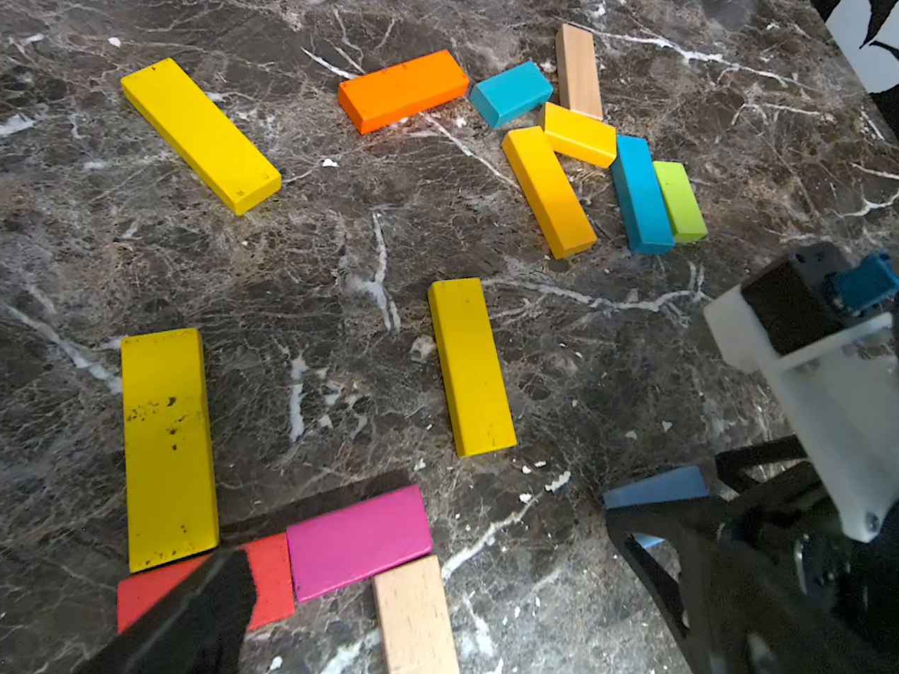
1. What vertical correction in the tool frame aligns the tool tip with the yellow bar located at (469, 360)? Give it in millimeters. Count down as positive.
57
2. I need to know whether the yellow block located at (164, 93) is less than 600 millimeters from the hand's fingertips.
Yes.
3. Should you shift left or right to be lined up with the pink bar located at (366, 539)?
left
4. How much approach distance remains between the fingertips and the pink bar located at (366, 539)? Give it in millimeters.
79
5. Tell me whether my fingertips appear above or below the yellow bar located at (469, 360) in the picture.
Below.
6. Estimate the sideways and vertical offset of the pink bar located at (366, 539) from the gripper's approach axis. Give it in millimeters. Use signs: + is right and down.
(-48, 96)
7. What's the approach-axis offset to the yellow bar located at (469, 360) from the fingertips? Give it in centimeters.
15.2
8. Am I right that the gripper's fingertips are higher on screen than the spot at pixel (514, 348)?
No.
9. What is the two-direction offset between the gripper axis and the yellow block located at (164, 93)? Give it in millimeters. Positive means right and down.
(-167, -64)
